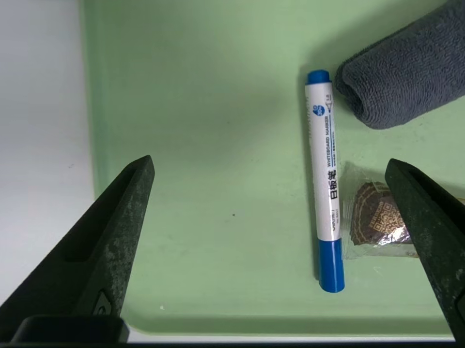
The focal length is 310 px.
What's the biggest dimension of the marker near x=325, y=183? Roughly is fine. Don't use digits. six inches
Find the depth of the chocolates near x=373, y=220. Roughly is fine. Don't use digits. seven inches
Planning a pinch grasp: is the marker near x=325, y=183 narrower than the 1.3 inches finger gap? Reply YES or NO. YES
